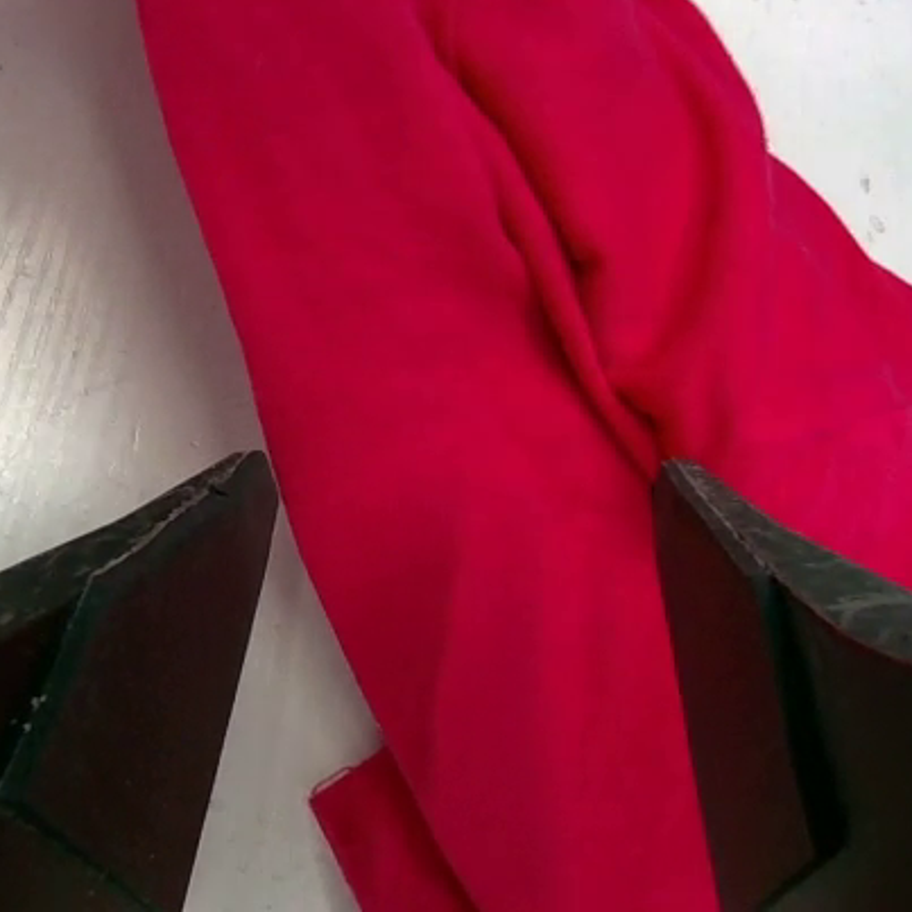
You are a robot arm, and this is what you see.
Prompt: What distance lies between the red t-shirt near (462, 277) and the tips of the gripper?
Options: 1 inch | 8 inches | 2 inches | 4 inches
Response: 2 inches

